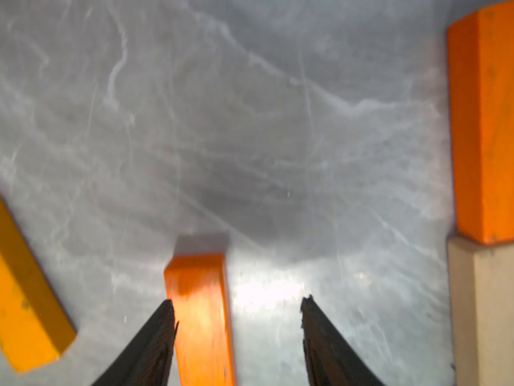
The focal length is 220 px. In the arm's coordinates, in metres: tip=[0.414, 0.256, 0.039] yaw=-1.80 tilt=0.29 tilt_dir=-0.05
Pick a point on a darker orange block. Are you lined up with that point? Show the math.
Darker orange block: at (197, 283)
Where the gripper would land: (243, 277)
Error right in the image ≈ -0.022 m
Error up in the image ≈ 0.004 m
Image right, in the arm's axes = (cos(yaw), sin(yaw)) = (cos(-1.80), sin(-1.80)) = (-0.227, -0.974)
Image up, in the arm's axes = (-sin(yaw), cos(yaw)) = (0.974, -0.227)
Move = error right × image right + error up × image up = -0.022 × (-0.227, -0.974) + 0.004 × (0.974, -0.227) = (0.009, 0.021) m
Target = tip + move = (0.414, 0.256) + (0.009, 0.021) = (0.423, 0.277) m
Distance to move = √(0.009² + 0.021²) = 0.023 m
Lined up (within 0.02 m)? 0.023 ≥ 0.02, so no
